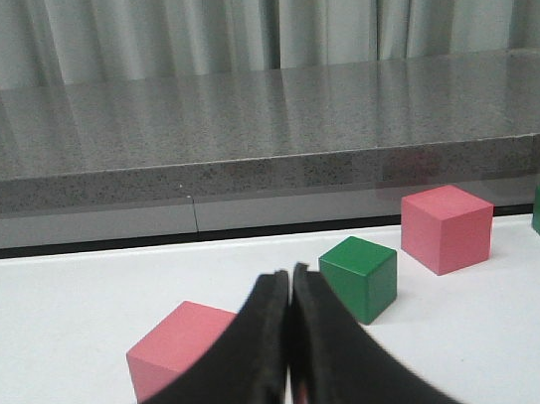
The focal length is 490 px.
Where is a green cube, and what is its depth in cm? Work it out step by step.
Position in the image: (358, 268)
Opposite edges: (342, 241), (389, 304)
Size in the image = √((389 - 342)² + (304 - 241)²) = 79 px
True size ≈ 6.6 cm
Depth = focal length × true size / size in the image = 490 × 6.6 / 79 = 40.9 cm
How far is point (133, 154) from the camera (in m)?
0.576
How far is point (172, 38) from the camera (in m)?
1.177
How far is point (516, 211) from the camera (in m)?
0.542
